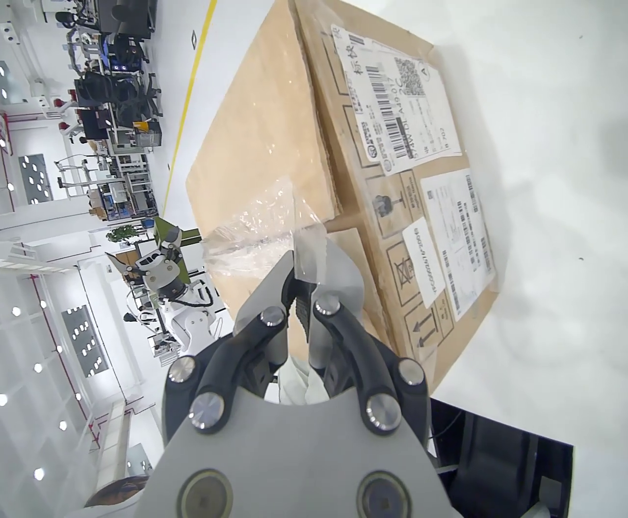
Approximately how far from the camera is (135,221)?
563.5cm

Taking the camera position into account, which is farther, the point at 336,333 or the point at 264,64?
the point at 264,64

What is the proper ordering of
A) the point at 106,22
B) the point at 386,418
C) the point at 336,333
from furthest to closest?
1. the point at 106,22
2. the point at 336,333
3. the point at 386,418

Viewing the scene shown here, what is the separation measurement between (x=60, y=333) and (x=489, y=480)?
7.608m

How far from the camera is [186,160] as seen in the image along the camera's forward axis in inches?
124.05

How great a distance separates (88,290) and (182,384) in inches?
286.81

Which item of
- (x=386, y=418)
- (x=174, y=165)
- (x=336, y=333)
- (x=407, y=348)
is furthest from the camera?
(x=174, y=165)

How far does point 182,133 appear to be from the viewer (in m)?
2.998

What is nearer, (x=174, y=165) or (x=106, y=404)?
(x=174, y=165)

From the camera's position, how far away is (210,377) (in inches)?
2.48

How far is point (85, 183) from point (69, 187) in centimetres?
36.7

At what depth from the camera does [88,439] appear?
14.968 ft

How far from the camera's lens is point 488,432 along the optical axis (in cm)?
49.9

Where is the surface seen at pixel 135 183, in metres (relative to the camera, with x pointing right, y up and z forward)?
(-3.819, 1.477, 5.103)

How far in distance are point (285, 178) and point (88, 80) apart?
4772 millimetres

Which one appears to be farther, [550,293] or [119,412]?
[119,412]

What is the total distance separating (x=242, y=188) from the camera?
0.199 meters

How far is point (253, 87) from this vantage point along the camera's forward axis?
147 mm

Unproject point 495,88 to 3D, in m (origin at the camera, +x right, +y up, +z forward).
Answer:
(0.151, 0.128, 0.169)

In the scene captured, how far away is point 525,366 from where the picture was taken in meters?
0.211

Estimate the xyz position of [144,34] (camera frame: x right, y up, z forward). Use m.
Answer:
(-2.091, 2.814, 2.783)

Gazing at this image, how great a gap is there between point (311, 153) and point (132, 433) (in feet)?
24.347

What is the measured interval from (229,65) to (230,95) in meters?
1.964
